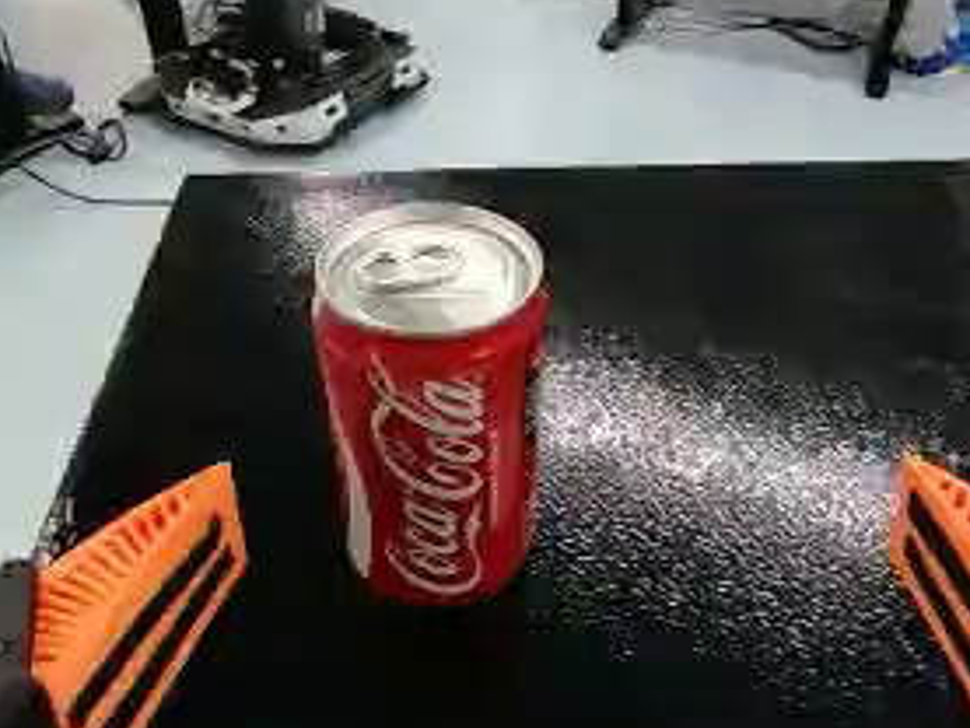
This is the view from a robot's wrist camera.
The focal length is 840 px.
The real width of the red drink can is roughly 53 millimeters.
The true length of the red drink can, not its pixel size, is 116 millimeters.
